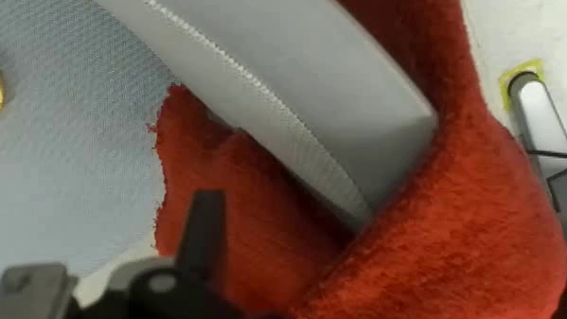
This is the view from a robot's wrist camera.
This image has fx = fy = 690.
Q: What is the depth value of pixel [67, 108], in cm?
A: 69.4
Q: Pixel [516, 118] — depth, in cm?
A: 134.3
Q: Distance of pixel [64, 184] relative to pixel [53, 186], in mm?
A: 12
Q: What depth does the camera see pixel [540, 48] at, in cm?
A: 126.2
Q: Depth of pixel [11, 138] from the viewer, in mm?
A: 701
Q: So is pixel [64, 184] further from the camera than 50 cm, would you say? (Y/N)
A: Y
